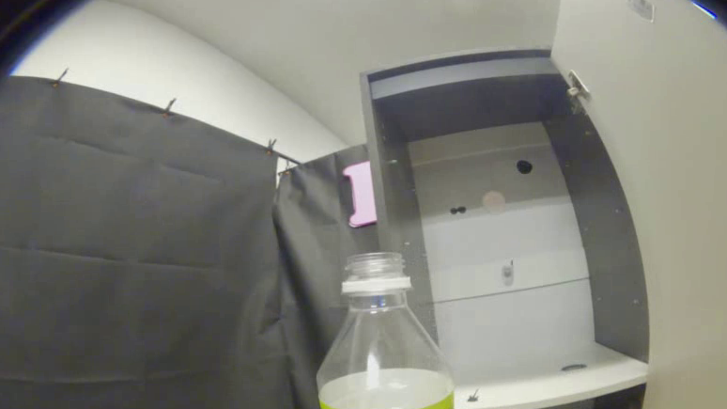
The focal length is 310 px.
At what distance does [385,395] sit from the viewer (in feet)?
0.273

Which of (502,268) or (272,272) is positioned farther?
(272,272)

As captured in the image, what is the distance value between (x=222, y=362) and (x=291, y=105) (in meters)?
2.361

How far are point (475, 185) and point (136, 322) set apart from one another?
3.471 ft

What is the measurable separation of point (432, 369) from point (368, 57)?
256.4cm

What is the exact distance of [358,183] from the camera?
1315 mm

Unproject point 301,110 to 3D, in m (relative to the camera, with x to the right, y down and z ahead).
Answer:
(-0.578, -1.010, 2.645)

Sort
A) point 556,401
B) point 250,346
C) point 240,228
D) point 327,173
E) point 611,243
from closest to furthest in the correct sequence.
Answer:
1. point 556,401
2. point 611,243
3. point 250,346
4. point 240,228
5. point 327,173

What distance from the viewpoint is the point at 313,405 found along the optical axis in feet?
2.910

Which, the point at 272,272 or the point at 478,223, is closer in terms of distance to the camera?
the point at 478,223

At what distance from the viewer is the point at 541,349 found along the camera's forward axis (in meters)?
0.517

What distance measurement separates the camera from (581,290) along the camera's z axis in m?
0.531

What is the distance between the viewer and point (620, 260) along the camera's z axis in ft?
1.204

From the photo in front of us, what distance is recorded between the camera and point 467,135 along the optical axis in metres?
0.756

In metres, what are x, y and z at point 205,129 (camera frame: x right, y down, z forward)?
(-0.699, -0.412, 1.180)

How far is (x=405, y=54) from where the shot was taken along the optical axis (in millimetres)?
2168

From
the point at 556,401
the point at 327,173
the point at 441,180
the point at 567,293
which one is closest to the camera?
the point at 556,401

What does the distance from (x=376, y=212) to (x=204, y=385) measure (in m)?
0.885

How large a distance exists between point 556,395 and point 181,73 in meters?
2.351

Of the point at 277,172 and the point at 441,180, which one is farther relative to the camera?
the point at 277,172

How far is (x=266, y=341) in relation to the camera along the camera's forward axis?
0.970 metres

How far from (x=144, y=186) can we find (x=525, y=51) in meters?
1.164

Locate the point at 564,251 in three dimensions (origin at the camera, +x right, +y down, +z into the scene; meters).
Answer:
(0.464, 0.102, 0.577)
